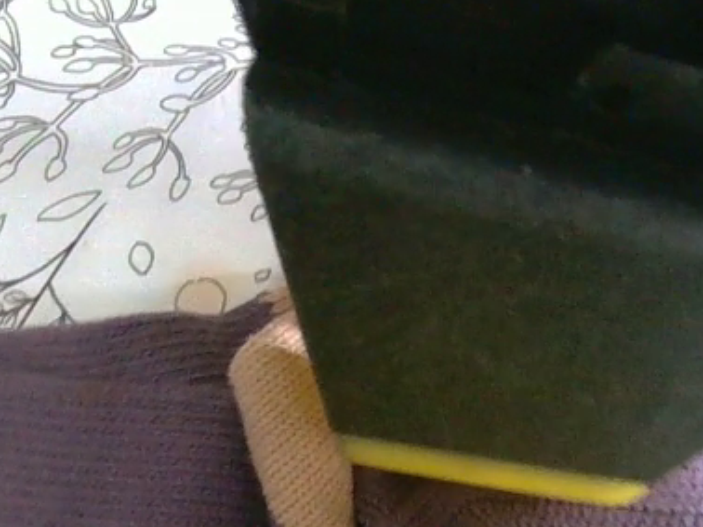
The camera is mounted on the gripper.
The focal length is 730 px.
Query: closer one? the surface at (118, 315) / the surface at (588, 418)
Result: It's the surface at (588, 418).
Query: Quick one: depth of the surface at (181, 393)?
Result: I'd estimate 11.0 cm.
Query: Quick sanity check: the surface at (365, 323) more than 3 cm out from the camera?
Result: yes
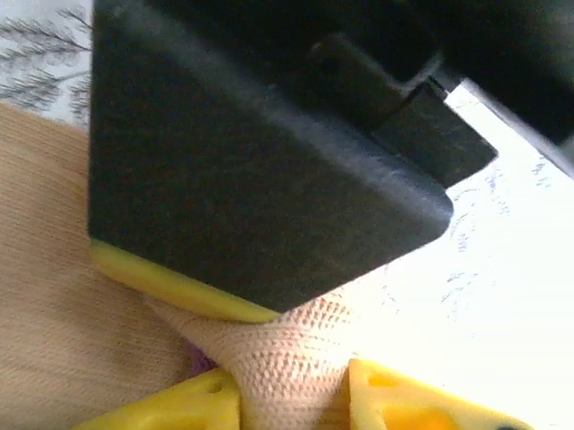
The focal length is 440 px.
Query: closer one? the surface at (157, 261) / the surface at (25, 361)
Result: It's the surface at (157, 261).
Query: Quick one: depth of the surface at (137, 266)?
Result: I'd estimate 6.8 cm.
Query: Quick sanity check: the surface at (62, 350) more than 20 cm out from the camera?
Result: no
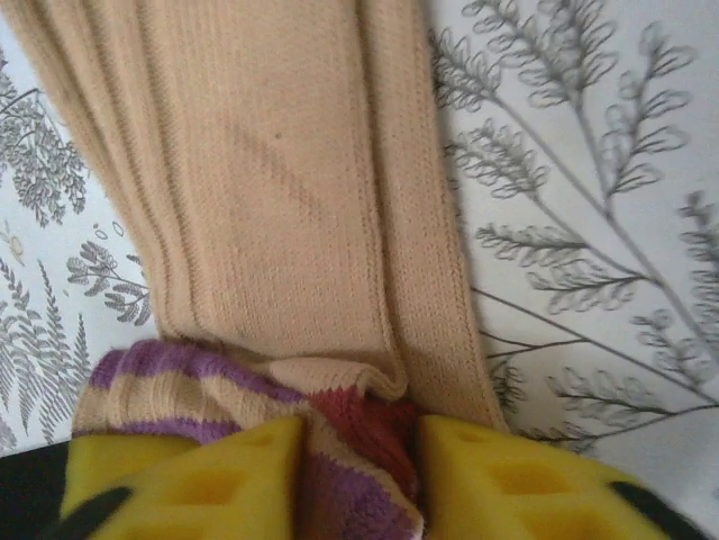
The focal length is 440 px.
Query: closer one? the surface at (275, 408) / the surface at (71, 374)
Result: It's the surface at (275, 408).
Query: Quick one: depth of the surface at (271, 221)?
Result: I'd estimate 9.4 cm.
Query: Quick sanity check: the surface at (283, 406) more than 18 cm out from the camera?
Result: no
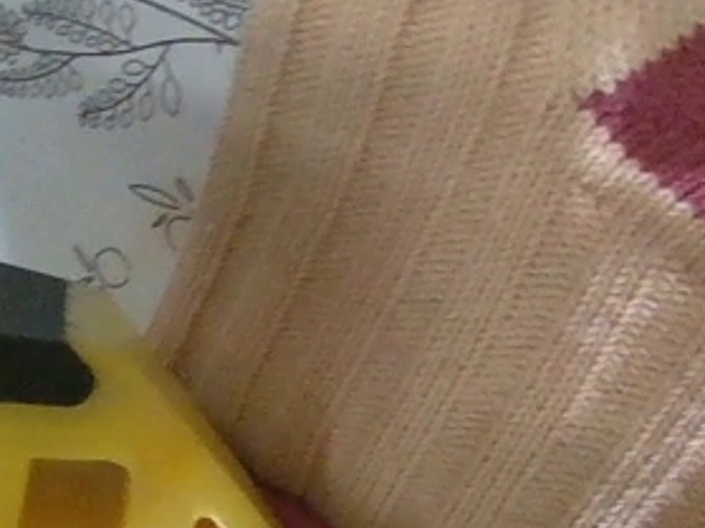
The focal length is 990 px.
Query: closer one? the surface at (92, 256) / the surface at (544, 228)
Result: It's the surface at (544, 228).
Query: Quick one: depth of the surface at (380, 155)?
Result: I'd estimate 11.0 cm.
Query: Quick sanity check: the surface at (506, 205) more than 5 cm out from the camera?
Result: yes
